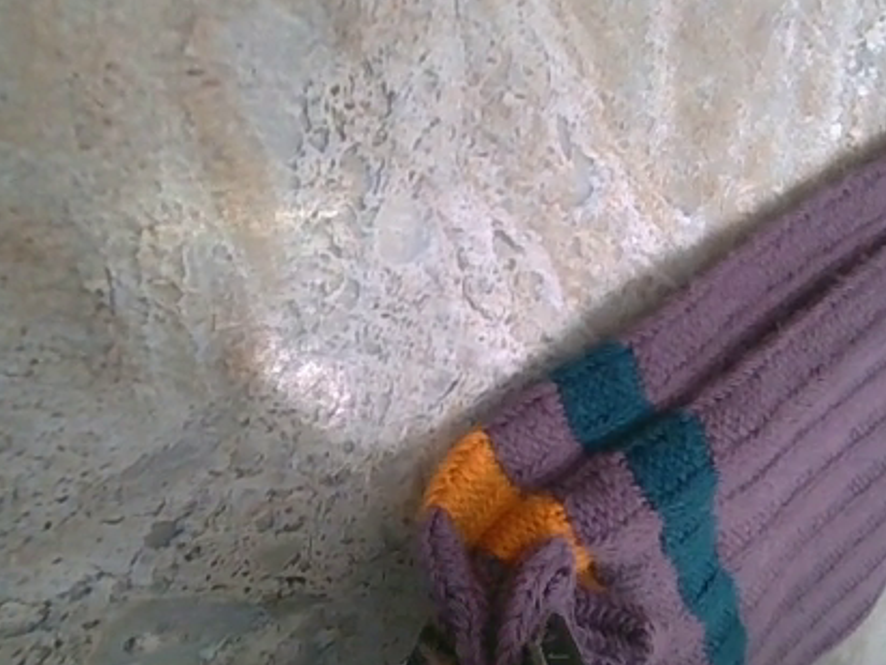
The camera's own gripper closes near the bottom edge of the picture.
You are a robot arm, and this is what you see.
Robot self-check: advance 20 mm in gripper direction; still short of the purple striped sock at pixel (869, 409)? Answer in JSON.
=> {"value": true}
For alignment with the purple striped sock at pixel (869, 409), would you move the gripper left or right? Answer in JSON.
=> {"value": "right"}
